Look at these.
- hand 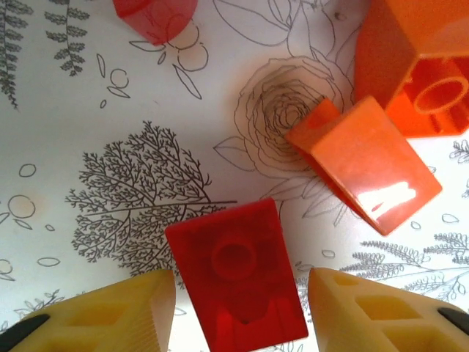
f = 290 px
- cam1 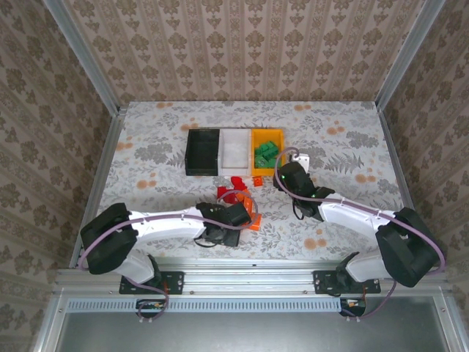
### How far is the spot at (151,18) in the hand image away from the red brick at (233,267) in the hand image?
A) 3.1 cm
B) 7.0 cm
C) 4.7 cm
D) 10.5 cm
B)

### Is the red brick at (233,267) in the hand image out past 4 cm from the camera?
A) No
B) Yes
B)

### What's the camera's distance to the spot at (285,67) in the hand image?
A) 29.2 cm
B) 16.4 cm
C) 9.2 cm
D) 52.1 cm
C)

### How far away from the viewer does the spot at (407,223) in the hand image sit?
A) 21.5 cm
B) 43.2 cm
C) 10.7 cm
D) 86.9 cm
C)

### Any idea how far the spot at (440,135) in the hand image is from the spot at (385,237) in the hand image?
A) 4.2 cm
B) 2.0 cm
A)

